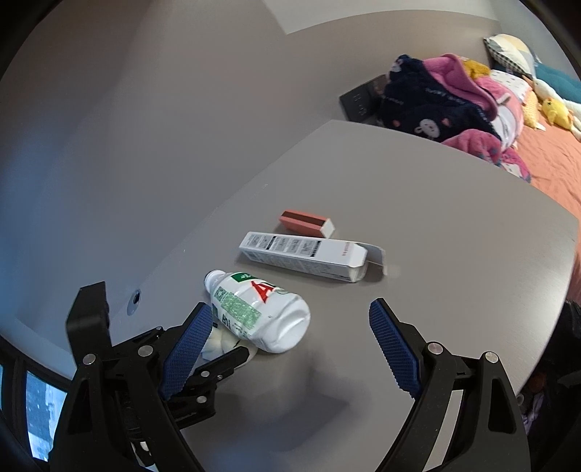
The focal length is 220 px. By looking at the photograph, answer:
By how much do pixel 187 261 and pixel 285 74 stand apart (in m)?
0.387

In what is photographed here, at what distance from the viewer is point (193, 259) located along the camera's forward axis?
1.145 ft

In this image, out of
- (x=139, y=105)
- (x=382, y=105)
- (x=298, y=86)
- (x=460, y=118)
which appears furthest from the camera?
(x=382, y=105)

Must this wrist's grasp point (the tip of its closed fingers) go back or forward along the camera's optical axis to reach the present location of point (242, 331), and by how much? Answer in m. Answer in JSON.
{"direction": "forward", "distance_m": 0.043}

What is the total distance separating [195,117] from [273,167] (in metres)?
0.174

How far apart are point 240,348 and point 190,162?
319 mm

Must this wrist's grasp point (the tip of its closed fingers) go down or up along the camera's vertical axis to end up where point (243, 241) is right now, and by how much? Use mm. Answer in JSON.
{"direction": "up", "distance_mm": 39}

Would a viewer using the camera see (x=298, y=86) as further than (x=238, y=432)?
Yes

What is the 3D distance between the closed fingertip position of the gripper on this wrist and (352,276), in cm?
8.0

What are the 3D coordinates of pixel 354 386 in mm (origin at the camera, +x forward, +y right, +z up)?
(142, 48, -110)

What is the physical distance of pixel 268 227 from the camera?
0.303 m

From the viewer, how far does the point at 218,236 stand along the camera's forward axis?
0.351 m

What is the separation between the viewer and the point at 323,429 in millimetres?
128

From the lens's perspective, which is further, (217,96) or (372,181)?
(217,96)

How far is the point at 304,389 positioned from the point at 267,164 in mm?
386

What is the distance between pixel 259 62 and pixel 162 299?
17.78 inches

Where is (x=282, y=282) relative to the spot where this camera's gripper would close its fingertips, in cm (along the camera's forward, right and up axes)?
(10.8, -1.1, -0.4)

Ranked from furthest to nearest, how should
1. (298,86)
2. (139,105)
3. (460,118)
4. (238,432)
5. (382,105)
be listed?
(382,105)
(298,86)
(460,118)
(139,105)
(238,432)

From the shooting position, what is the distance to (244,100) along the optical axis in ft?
1.082

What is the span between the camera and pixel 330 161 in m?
0.329

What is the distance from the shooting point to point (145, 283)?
39.8 centimetres

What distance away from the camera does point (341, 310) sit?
18.7cm

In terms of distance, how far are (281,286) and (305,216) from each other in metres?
0.082

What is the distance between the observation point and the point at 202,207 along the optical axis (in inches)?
15.79

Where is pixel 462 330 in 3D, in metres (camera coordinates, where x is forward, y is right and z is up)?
(0.123, 0.131, -0.066)

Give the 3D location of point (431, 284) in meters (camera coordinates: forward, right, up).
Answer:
(0.158, 0.117, -0.034)

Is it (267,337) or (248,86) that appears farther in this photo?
(248,86)
